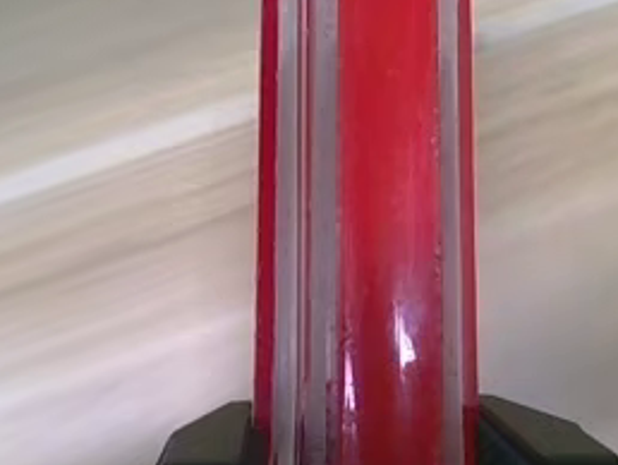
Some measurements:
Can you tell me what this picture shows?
A glossy red object with greyish lengthwise stripes sits between two dark gripper fingers, above a blurry, pale surface that looks like wood grain.
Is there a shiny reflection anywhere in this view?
Yes, there is a bright reflection on the glossy surface of the object.
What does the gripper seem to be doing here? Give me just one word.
Holding
Guess how far the point at x=269, y=130 is from the lens. Report lengths in cm. Say it as you would aloud.
ten centimetres
If I drew a straight line from the spot near x=365, y=341 to the point at x=269, y=130, how long would it be, in cm? Say it as you would aloud.
three centimetres
Looking at this photo, what's the depth of the spot near x=365, y=341, in cm? Say it as you would aloud.
nine centimetres
